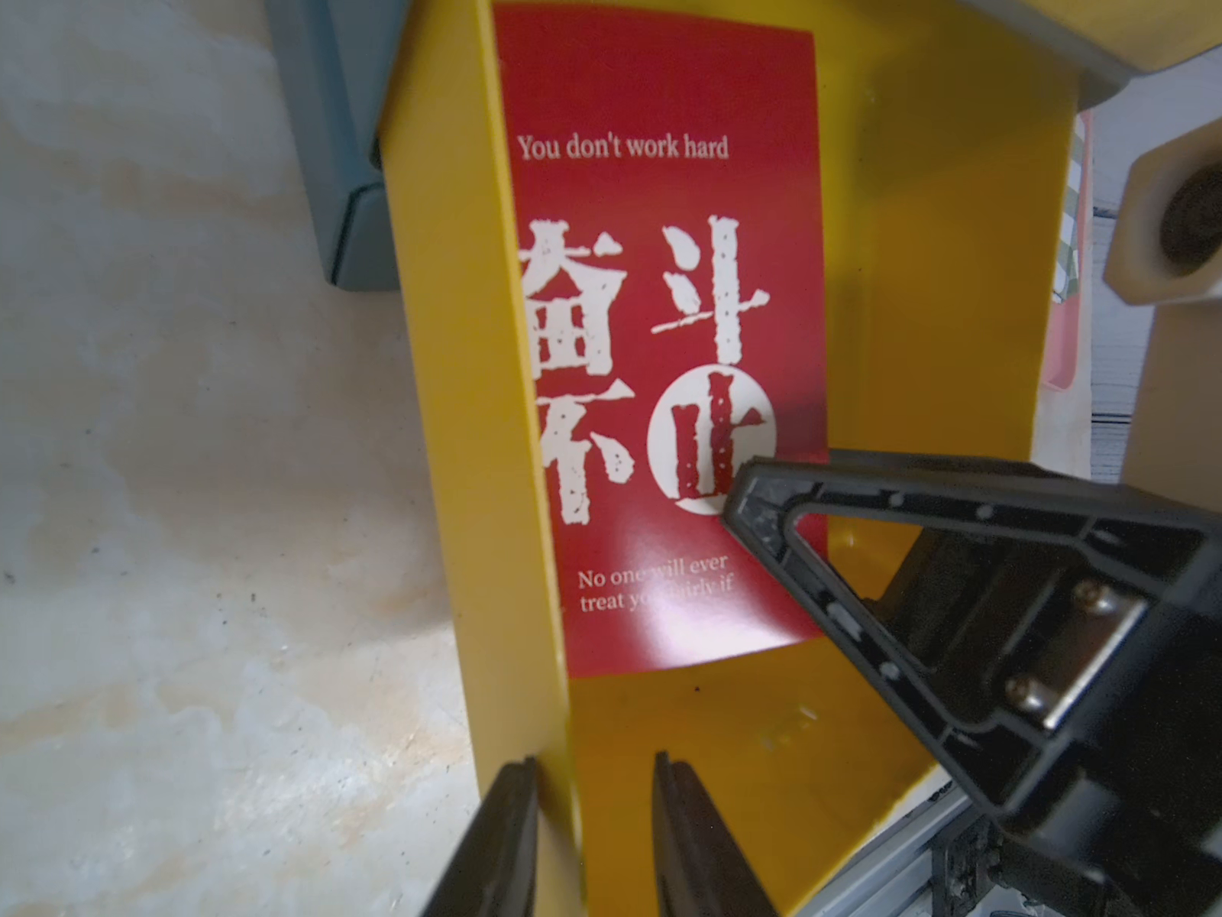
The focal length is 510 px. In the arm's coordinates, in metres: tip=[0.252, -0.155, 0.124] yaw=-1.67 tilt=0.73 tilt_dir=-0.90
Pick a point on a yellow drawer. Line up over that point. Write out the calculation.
Yellow drawer: at (918, 284)
Going straight down, the gripper lands at: (416, 630)
Error right in the picture ≈ 0.148 m
Error up in the picture ≈ 0.116 m
Picture right, in the arm's axes = (cos(yaw), sin(yaw)) = (cos(-1.67), sin(-1.67)) = (-0.099, -0.995)
Picture up, in the arm's axes = (-sin(yaw), cos(yaw)) = (0.995, -0.099)
Move = error right · picture right + error up · picture up = 0.148 · (-0.099, -0.995) + 0.116 · (0.995, -0.099) = (0.101, -0.159) m
Target = tip + move = (0.252, -0.155) + (0.101, -0.159) = (0.353, -0.314) m
Distance to move = √(0.101² + (-0.159)²) = 0.188 m
Lined up to begin with (within 0.02 m)? 0.188 ≥ 0.02, so no
